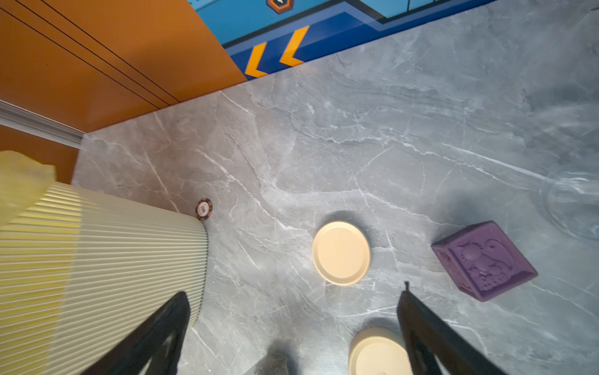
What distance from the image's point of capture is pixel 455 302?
25.1 cm

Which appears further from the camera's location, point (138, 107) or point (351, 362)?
point (138, 107)

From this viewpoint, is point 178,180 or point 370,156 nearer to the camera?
point 370,156

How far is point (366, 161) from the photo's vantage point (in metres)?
0.326

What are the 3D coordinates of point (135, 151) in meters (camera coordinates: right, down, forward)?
(-0.406, -0.075, 0.541)

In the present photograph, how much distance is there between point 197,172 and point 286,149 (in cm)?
20.7

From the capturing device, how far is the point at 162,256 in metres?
0.307

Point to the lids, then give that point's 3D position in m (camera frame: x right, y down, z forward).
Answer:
[341, 252], at (0.067, 0.090, 0.291)

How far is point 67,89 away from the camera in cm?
50.1

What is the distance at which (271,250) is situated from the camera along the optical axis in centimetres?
34.8

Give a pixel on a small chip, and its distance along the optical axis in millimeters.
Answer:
(204, 209), 415 millimeters

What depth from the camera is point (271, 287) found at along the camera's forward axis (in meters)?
0.333

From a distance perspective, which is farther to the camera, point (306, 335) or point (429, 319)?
point (306, 335)

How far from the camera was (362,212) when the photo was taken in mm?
310

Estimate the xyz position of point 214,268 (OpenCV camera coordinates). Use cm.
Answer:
(-14.3, 14.4, 37.9)

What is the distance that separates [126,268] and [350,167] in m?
0.327

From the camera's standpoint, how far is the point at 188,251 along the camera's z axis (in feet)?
1.158

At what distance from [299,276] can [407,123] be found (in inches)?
10.71

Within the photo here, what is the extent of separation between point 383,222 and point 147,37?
1.653 ft
